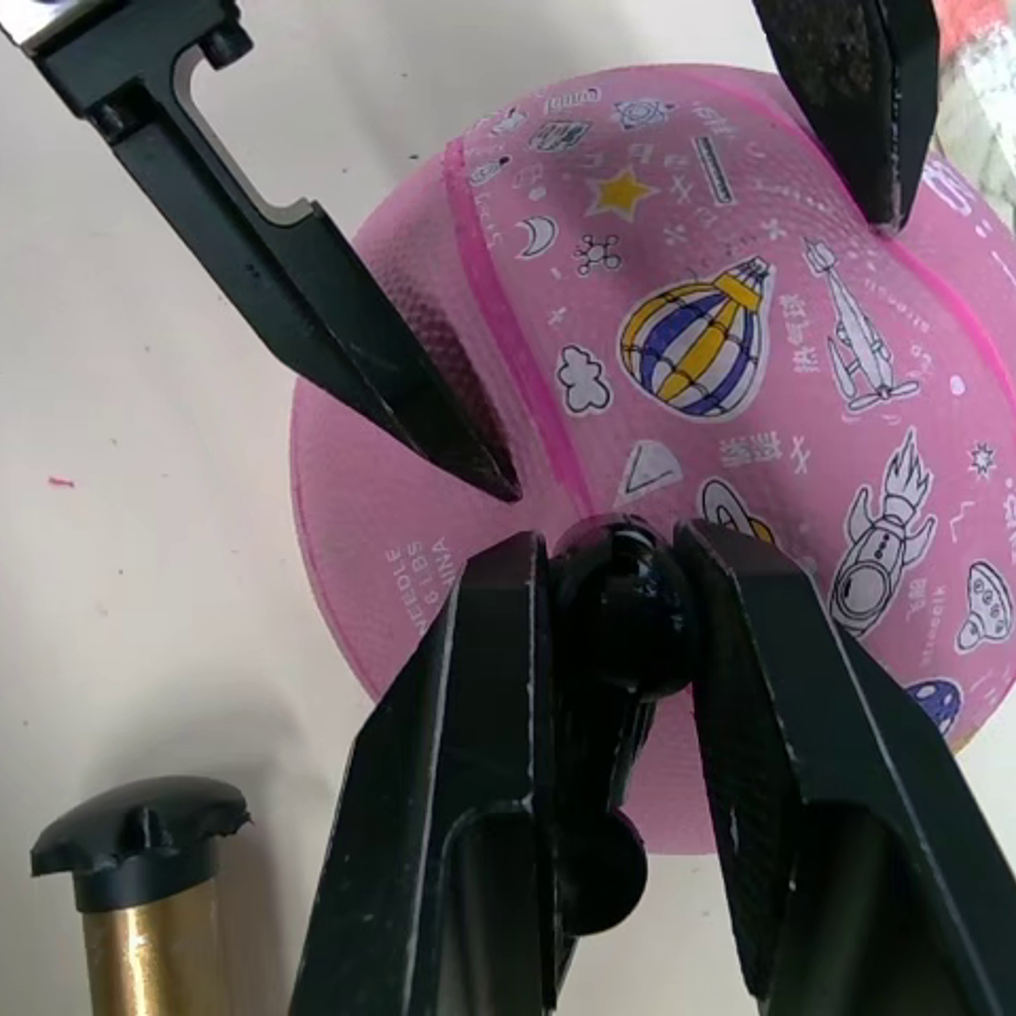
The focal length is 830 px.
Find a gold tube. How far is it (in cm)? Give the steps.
Pixel: (155, 957)
Endpoints: (87, 963), (221, 947)
Span in pixels = √((221 - 87)² + (963 - 947)²) = 135 px
Physical span ≈ 2.7 cm
Distance = focal length × physical span / span in pixels = 830 × 2.7 / 135 = 16.6 cm
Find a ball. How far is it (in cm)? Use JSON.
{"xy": [636, 265], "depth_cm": 13.3}
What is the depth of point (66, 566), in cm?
22.0
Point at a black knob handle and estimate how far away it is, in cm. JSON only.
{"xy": [136, 845], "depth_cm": 16.9}
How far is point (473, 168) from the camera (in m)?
0.15
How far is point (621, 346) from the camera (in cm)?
13.0
